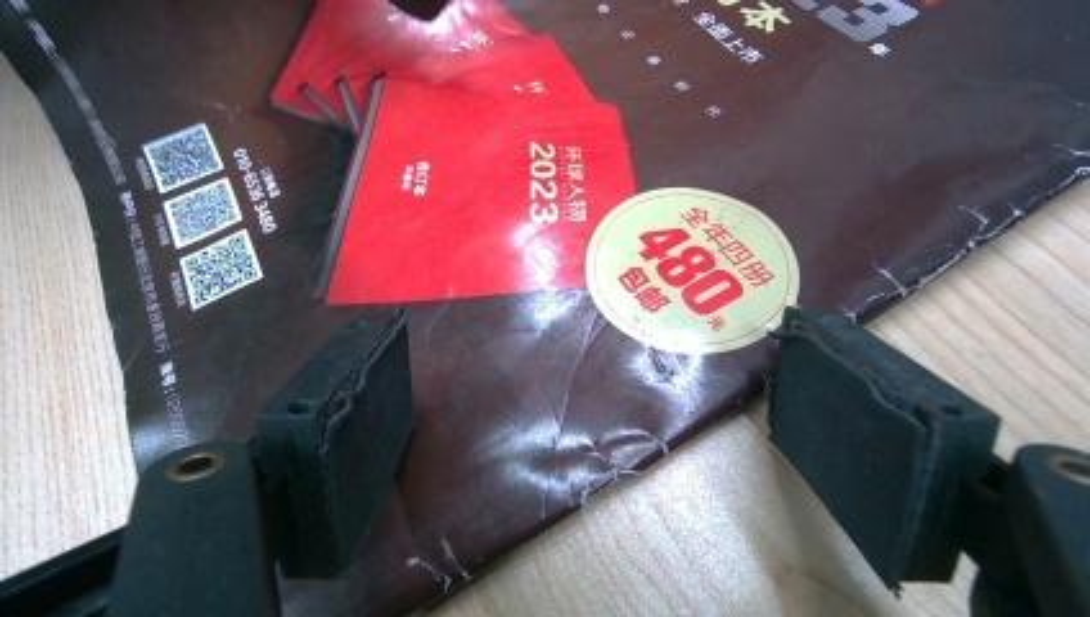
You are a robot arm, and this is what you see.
Operator: Would the cream-yellow round sticker be too wide to fit between fingers spread 0.07 m apart? Return a boolean.
Robot: false
Operator: left or right: which way does the cream-yellow round sticker go to reach the creased cover seen at (883, 119)?
Robot: right
Operator: Does the creased cover seen at (883, 119) need to move down or up in the image so that it reaches the cream-yellow round sticker?
Robot: down
